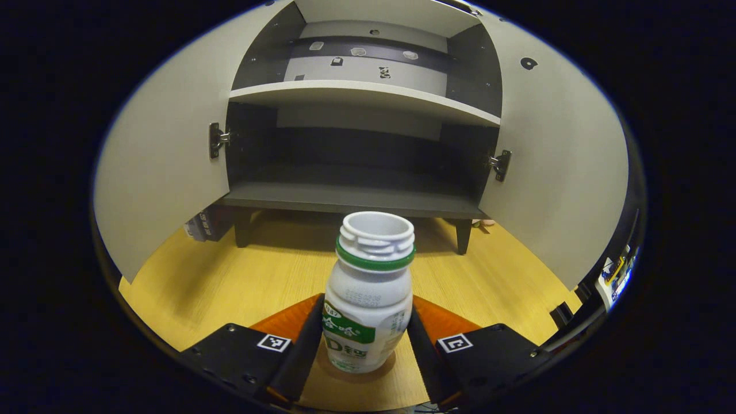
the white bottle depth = 83 mm
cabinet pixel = [356, 196]
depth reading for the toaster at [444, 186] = not visible
